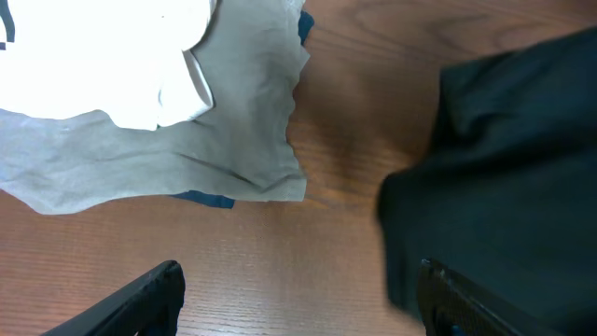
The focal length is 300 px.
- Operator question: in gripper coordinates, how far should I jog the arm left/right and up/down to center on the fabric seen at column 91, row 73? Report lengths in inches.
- 5.9in left, then 1.5in up.
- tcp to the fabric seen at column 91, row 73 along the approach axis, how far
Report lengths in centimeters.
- Around 15.4cm.
